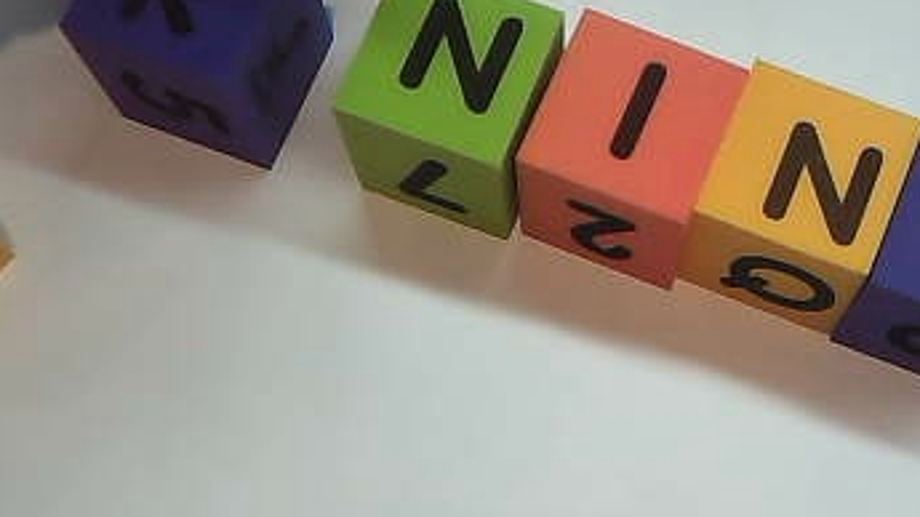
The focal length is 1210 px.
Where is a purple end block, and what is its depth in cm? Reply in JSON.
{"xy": [198, 17], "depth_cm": 33.8}
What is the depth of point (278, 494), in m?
0.36
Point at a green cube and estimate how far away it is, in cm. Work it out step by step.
Location: (452, 67)
Endpoints: (352, 60), (525, 122)
Span in pixels = √((525 - 352)² + (122 - 60)²) = 184 px
Actual span ≈ 5.1 cm
Distance from the camera = focal length × actual span / span in pixels = 1210 × 5.1 / 184 = 33.5 cm
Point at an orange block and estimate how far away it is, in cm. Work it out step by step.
Location: (636, 107)
Endpoints: (581, 253), (663, 39)
Span in pixels = √((663 - 581)² + (253 - 39)²) = 229 px
Actual span ≈ 6.7 cm
Distance from the camera = focal length × actual span / span in pixels = 1210 × 6.7 / 229 = 35.4 cm
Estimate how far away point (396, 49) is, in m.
0.34
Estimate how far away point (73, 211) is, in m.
0.38
